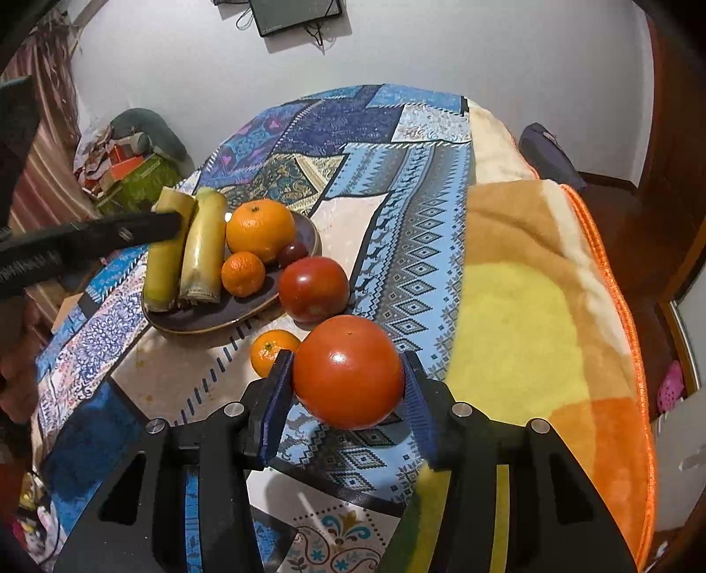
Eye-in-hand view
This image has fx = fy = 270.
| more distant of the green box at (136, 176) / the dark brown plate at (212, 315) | green box |
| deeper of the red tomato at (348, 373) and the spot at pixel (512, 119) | spot at pixel (512, 119) |
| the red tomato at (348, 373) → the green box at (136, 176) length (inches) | 66.2 |
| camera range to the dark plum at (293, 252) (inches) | 9.2 |
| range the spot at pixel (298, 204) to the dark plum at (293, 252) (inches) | 4.8 |
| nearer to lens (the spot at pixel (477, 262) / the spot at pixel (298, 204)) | spot at pixel (477, 262) |
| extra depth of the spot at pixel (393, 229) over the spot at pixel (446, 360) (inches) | 3.2 |
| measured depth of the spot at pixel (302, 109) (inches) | 19.1 |
